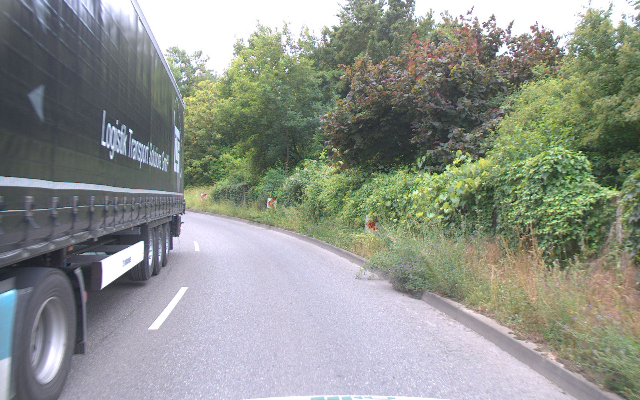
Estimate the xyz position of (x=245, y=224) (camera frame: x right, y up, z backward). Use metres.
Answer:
(-4.02, -1.35, -27.13)

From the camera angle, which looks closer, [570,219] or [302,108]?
[570,219]

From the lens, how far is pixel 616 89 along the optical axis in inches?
331

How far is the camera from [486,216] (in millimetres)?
9471

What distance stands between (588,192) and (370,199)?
777cm

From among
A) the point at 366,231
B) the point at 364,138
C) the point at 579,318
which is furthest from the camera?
the point at 364,138

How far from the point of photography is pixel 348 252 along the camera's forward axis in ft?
45.6

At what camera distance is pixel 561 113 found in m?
9.31

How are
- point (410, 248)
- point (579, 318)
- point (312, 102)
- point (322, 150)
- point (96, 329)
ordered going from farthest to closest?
1. point (312, 102)
2. point (322, 150)
3. point (410, 248)
4. point (96, 329)
5. point (579, 318)

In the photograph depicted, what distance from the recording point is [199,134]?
1879 inches

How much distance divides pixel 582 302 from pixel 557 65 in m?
8.72

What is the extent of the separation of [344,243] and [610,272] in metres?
9.67

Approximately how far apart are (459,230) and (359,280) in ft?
6.82

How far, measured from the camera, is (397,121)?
16072 mm

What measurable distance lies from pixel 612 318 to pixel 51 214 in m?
4.19

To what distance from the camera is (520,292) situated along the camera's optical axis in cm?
651

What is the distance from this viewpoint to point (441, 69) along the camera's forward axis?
516 inches

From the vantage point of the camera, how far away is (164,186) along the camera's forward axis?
10.3 m

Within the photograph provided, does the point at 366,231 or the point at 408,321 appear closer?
the point at 408,321

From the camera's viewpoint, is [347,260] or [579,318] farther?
[347,260]

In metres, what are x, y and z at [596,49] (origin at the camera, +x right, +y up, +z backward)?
(3.96, 2.06, -7.88)

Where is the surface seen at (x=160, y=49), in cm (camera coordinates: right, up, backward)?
(-274, 233, -895)

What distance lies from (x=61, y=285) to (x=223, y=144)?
154ft
